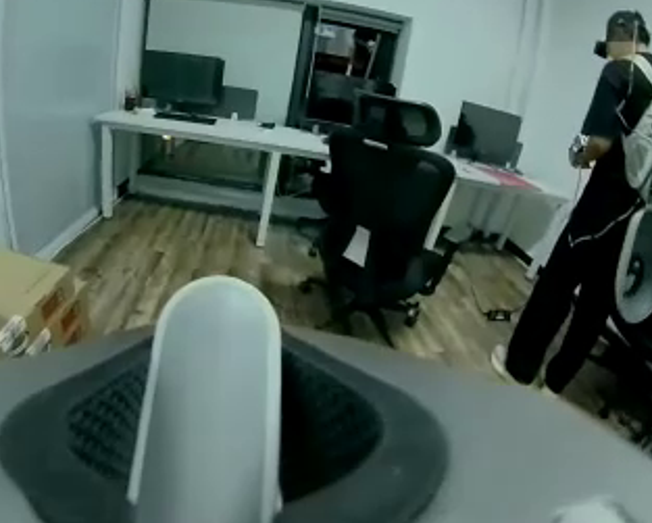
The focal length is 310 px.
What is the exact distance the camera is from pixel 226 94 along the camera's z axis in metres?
2.06

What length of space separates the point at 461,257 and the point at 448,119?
116.7 cm

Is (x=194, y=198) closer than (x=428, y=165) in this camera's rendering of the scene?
No

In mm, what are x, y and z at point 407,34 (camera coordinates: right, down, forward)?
(779, -1755, 2220)

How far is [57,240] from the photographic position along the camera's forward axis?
57.86 inches

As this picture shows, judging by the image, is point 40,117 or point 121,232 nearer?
point 40,117

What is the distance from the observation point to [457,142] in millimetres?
2521

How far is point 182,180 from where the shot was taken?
2.76 m

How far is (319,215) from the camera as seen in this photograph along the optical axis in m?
2.81

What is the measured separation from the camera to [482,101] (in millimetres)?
2571

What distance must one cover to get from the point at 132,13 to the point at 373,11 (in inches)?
76.73

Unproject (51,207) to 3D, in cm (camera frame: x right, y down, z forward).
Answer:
(-151.6, -22.4, 132.3)

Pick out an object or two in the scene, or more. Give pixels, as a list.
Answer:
- handle (209, 451)

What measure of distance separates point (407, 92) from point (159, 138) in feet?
8.03

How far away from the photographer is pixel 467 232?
4.789 ft

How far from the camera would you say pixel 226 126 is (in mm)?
1937

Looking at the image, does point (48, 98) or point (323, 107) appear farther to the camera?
point (323, 107)

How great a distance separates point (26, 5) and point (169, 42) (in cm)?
149.4
